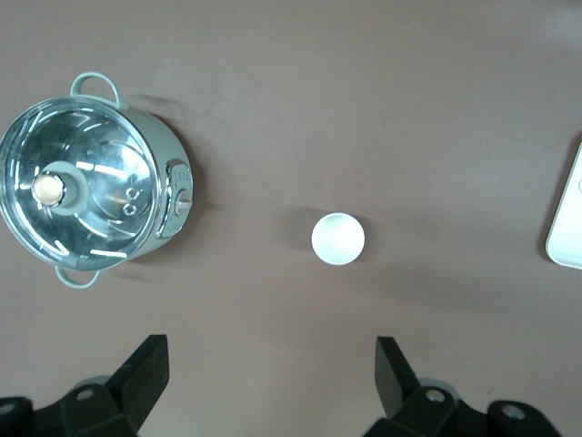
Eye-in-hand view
Q: Depth to the pot located at (86, 182), please. Report lengths in m. Answer in JSON.
A: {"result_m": 0.458}
Q: lateral/vertical alignment correction for the pot located at (86, 182)
Report lengths in m. Answer in JSON. Count right and down as positive.
A: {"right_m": -0.261, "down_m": -0.088}
